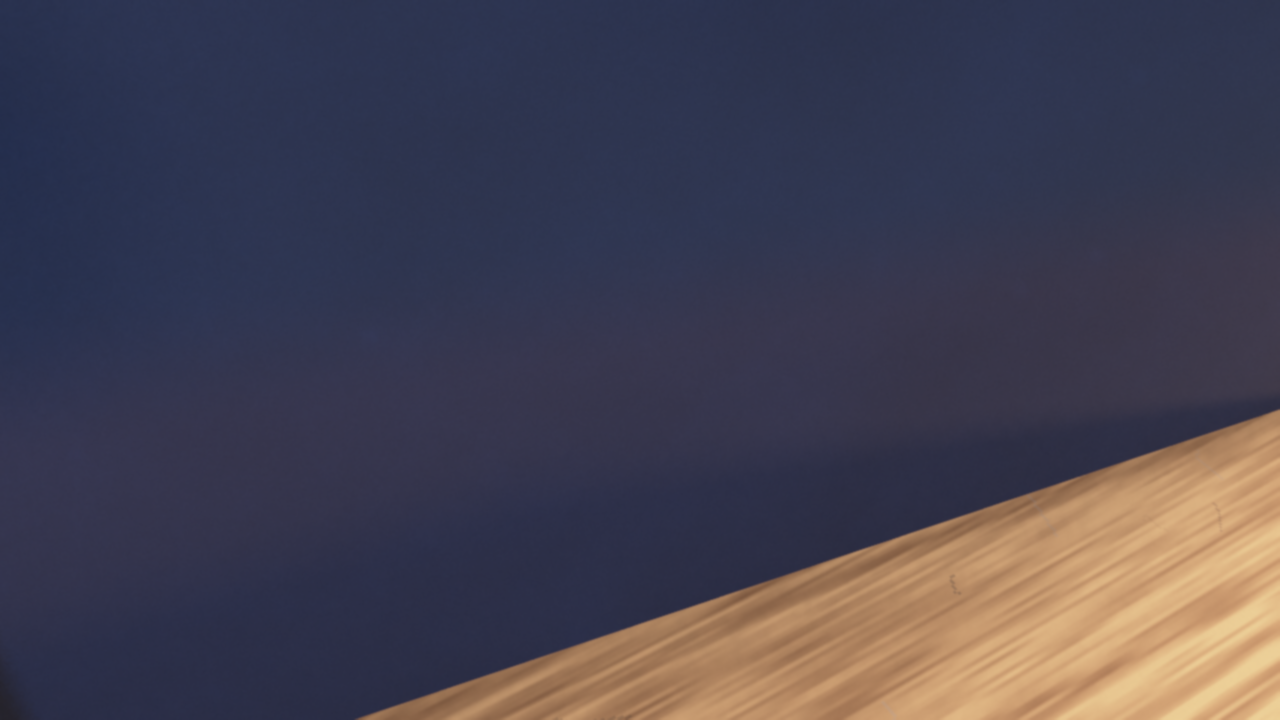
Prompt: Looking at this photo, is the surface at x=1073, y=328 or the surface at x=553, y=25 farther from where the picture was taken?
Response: the surface at x=1073, y=328

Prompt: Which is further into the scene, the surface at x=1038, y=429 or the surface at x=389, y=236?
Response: the surface at x=1038, y=429

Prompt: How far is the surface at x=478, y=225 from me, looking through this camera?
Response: 21.1 cm

